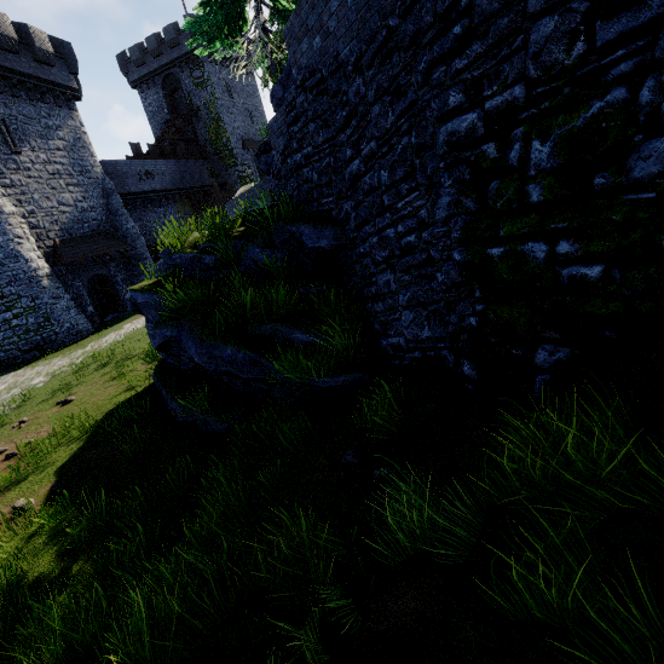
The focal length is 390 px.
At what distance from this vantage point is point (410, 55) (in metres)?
4.66

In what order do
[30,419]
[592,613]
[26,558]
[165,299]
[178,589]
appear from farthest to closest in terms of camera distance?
[30,419]
[165,299]
[26,558]
[178,589]
[592,613]

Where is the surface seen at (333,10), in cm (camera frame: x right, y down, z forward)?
(3, -521, 595)

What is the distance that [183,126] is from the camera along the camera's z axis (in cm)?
3929

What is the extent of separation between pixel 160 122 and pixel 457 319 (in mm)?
49401

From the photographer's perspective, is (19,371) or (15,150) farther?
(15,150)

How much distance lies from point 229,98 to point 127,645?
1898 inches

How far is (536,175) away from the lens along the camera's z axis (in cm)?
341

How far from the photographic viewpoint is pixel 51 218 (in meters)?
21.5

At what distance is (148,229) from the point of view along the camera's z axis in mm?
32155

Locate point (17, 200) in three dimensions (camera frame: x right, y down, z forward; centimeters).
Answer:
(-1631, -692, 1971)

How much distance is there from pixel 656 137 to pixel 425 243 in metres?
2.67

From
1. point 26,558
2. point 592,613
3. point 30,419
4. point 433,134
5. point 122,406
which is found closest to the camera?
point 592,613

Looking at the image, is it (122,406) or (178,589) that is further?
(122,406)

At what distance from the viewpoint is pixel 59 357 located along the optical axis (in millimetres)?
17931

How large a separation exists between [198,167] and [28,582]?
131 feet

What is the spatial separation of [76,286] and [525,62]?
996 inches

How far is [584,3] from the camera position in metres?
2.80

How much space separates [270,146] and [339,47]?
8.17m

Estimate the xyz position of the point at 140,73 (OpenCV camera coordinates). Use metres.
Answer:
(-20.73, -28.26, 40.46)

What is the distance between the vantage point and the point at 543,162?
3.31 meters

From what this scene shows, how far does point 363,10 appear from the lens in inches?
209

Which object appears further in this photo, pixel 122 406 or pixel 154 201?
pixel 154 201
